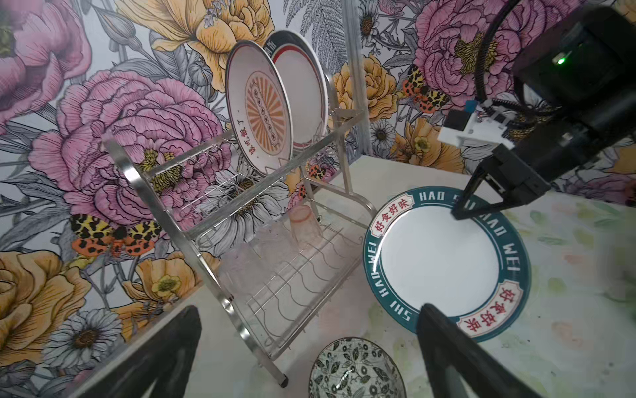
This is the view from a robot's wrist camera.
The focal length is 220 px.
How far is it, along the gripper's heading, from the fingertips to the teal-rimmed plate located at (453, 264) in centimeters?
17.6 cm

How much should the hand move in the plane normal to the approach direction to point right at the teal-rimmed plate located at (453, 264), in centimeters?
right 20.8 cm, down 14.1 cm

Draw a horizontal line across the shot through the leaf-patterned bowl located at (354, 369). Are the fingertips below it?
no

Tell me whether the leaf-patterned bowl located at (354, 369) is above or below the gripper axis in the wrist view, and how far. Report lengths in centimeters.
down 27.5 cm

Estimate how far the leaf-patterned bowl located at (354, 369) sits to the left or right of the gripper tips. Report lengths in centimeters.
right 6.7 cm

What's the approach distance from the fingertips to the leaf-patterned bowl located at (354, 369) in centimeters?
12.0 cm

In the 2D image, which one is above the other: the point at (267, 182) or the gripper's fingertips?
the point at (267, 182)

